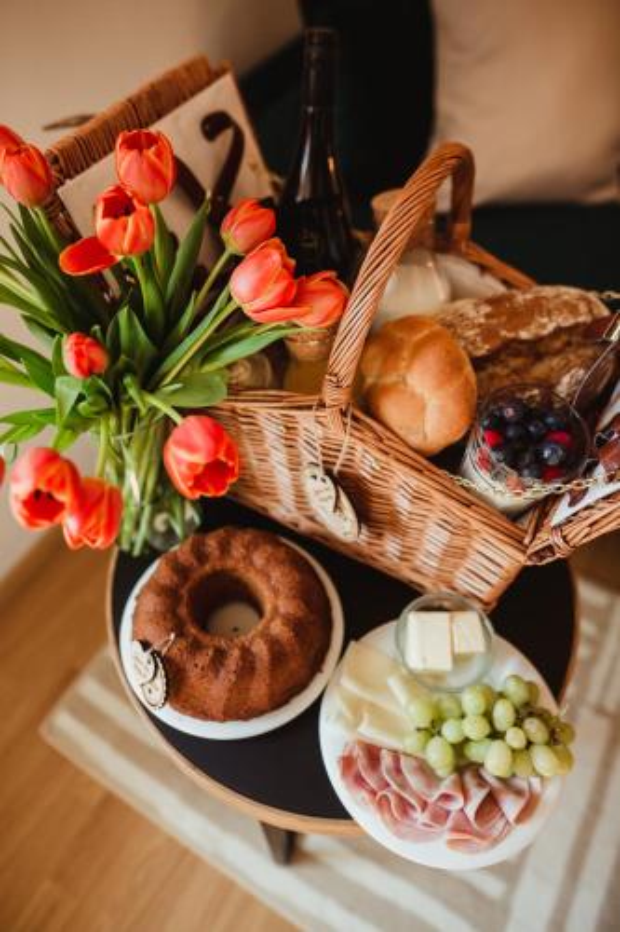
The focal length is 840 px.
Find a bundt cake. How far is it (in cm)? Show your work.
Location: (242, 655)
Endpoints: (203, 534), (267, 711)
Apparent size = √((267 − 203)² + (711 − 534)²) = 188 px
True size ≈ 17.6 cm
Distance from the camera = focal length × true size ÷ apparent size = 840 × 17.6 ÷ 188 = 78.6 cm
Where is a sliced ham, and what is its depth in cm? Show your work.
Location: (436, 798)
Endpoints: (341, 774), (524, 819)
Apparent size = √((524 − 341)² + (819 − 774)²) = 188 px
True size ≈ 16.7 cm
Distance from the camera = focal length × true size ÷ apparent size = 840 × 16.7 ÷ 188 = 74.6 cm
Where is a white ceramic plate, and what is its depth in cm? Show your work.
Location: (436, 847)
Endpoints: (332, 679), (525, 845)
Apparent size = √((525 − 332)² + (845 − 679)²) = 255 px
True size ≈ 22.8 cm
Distance from the camera = focal length × true size ÷ apparent size = 840 × 22.8 ÷ 255 = 75.1 cm
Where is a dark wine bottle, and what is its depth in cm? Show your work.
Location: (317, 174)
Endpoints: (315, 28), (319, 271)
Apparent size = √((319 − 315)² + (271 − 28)²) = 243 px
True size ≈ 25.8 cm
Distance from the camera = focal length × true size ÷ apparent size = 840 × 25.8 ÷ 243 = 89.2 cm
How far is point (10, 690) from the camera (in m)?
1.236
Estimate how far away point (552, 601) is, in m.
0.888
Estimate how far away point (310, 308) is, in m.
0.613
